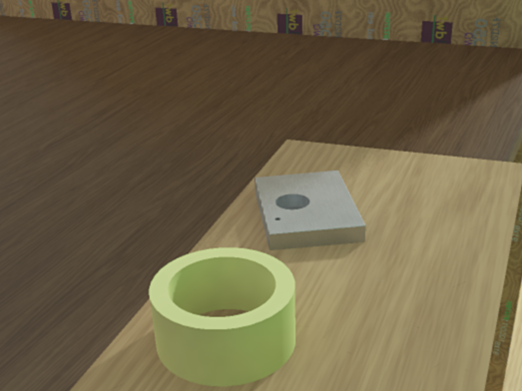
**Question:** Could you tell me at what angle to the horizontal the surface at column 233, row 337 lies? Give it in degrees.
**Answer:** 90

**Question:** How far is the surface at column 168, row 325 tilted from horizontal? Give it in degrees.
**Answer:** 90

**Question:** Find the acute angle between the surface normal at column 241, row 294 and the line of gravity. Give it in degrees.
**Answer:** 90

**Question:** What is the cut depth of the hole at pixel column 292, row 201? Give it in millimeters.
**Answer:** 13

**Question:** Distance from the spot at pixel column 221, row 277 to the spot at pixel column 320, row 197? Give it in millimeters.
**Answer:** 174

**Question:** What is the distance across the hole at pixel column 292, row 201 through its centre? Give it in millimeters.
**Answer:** 32

